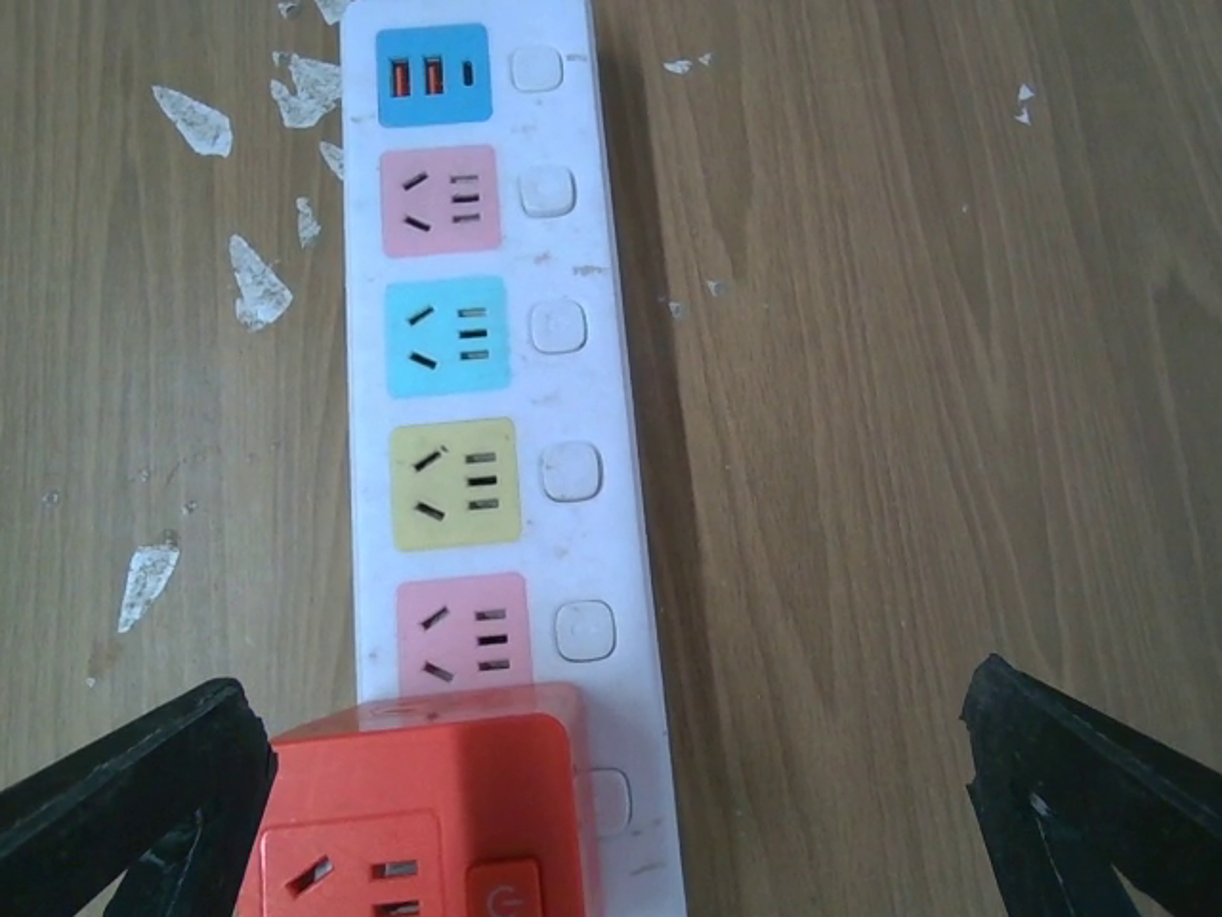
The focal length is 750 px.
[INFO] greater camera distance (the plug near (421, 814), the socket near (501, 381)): the socket
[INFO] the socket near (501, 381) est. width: 1.3in
